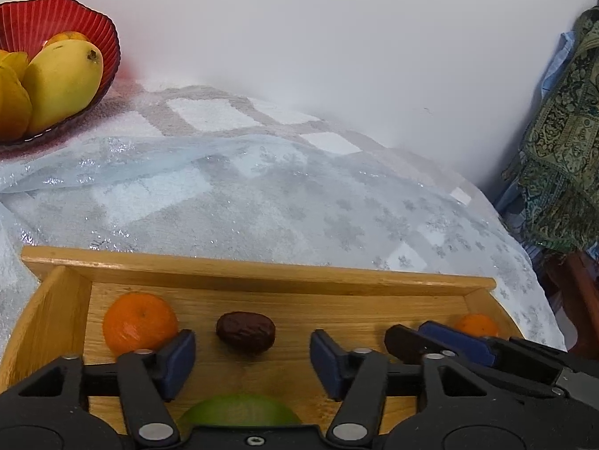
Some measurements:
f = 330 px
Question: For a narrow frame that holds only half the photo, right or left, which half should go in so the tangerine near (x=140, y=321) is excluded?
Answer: right

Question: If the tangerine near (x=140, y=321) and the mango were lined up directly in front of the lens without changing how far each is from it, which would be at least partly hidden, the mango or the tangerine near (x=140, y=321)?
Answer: the mango

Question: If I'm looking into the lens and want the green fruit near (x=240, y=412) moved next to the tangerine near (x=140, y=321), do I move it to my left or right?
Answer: right

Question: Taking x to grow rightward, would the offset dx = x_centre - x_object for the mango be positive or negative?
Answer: positive

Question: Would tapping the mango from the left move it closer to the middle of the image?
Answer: yes

